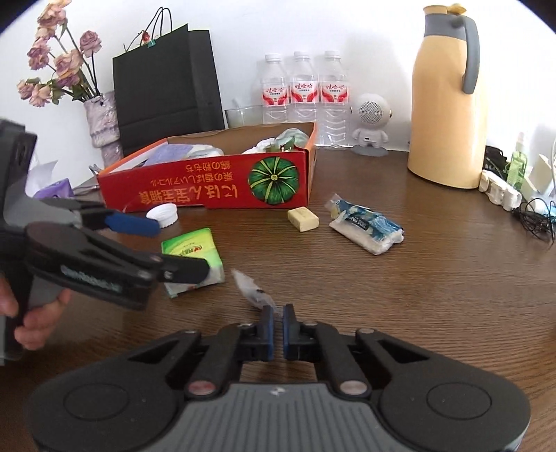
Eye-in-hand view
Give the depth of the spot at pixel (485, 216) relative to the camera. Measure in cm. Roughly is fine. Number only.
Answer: 26
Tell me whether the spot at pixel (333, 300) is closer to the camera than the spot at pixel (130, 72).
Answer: yes
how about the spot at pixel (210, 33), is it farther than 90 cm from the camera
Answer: no
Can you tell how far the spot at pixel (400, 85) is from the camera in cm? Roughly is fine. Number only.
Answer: 44
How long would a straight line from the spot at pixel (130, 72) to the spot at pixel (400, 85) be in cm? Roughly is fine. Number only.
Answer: 62
